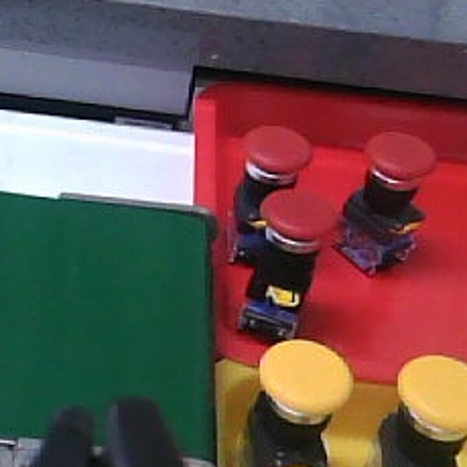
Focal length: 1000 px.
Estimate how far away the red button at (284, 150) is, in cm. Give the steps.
Physical span ≈ 3.5 cm
Opposite edges: (246, 150), (311, 150)
Apparent span = 311 − 246 = 65 px
Distance = focal length × physical span ÷ apparent span = 1000 × 3.5 ÷ 65 = 53.8 cm
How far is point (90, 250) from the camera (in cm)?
46.7
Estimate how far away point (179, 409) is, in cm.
40.0
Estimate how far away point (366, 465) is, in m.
0.46
